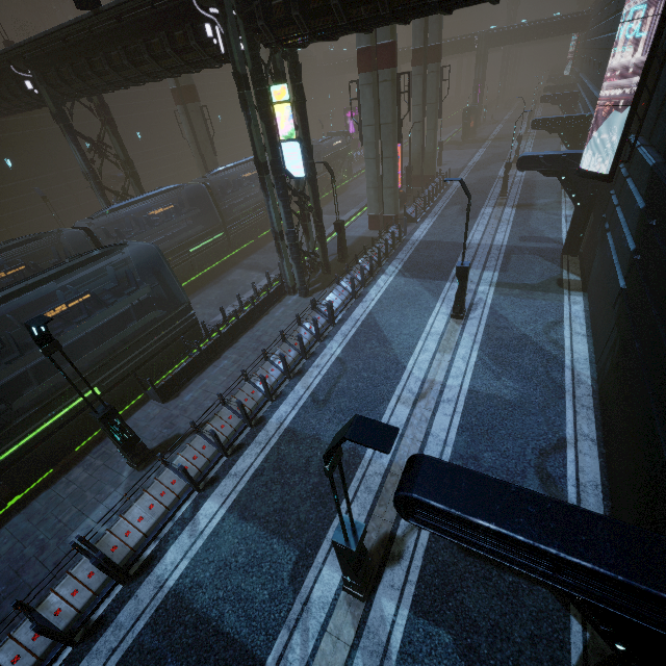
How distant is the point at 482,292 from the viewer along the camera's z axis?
15.9 metres

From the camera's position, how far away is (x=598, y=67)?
25281 millimetres

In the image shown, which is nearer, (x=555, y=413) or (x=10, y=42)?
(x=555, y=413)

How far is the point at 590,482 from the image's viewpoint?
838cm

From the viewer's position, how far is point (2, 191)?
85.8 feet

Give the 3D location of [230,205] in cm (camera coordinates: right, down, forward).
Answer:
(-810, -1008, 2633)

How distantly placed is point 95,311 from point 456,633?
14507 millimetres

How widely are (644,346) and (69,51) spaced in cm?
2362

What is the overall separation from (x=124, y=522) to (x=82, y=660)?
2.50m

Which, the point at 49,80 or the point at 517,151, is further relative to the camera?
the point at 517,151

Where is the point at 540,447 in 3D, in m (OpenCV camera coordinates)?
(5.78, 3.20, 9.27)

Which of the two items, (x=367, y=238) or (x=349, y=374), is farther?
(x=367, y=238)

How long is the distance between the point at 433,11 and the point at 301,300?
11.9 metres

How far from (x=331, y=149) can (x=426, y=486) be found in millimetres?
38658

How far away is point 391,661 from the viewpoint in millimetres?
6285

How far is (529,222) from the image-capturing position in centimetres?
2175

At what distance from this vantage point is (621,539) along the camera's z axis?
3203 millimetres

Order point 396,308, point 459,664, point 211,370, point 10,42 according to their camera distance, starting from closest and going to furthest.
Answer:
point 459,664, point 211,370, point 396,308, point 10,42

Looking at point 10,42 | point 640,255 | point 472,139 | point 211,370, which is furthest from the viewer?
point 472,139

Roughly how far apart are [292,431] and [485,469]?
5.75 meters

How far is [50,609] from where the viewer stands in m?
7.18

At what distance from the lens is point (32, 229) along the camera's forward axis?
92.5 feet

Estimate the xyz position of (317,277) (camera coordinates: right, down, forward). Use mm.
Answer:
(-880, -3247, 19422)
